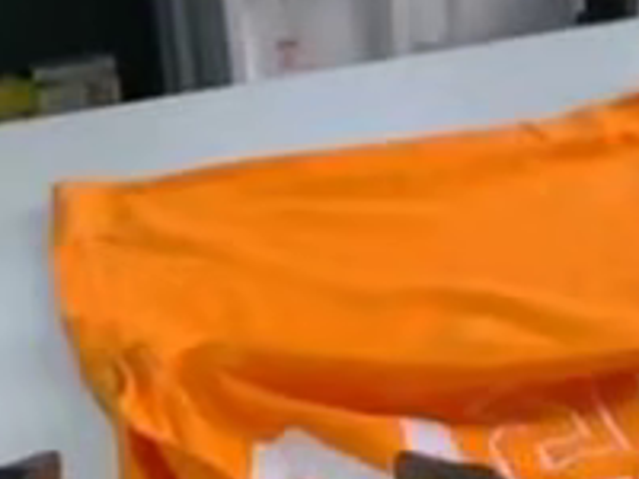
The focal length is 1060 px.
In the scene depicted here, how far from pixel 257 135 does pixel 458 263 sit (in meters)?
0.196

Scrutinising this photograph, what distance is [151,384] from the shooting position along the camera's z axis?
31.9cm

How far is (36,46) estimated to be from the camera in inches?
71.96

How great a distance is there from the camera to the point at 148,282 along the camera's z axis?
1.366 feet

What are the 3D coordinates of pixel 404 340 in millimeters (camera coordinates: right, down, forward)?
(28, 34, 365)

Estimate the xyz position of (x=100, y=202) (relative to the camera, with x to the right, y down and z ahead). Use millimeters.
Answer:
(-104, -17, 490)

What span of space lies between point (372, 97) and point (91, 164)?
17.1 centimetres

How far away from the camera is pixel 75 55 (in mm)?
1850

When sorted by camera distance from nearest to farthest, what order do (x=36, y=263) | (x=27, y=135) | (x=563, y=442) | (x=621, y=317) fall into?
(x=563, y=442) → (x=621, y=317) → (x=36, y=263) → (x=27, y=135)

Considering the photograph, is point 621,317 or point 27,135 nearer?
point 621,317

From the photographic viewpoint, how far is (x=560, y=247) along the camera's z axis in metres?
0.427

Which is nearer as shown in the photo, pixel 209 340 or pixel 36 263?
pixel 209 340

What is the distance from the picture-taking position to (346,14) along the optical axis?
5.429 feet

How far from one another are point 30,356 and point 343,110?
0.935ft

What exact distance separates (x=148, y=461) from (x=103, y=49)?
165.7cm

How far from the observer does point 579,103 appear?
58.6 centimetres

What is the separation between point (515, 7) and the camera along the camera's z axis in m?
2.081

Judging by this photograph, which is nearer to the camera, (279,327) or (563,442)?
(563,442)

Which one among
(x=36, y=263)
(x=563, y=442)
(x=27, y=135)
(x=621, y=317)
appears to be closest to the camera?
(x=563, y=442)

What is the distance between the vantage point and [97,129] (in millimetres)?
617

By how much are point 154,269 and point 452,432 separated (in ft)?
0.536

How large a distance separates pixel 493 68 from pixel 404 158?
0.556ft

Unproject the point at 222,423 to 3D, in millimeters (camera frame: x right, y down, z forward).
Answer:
(-30, 55, 316)
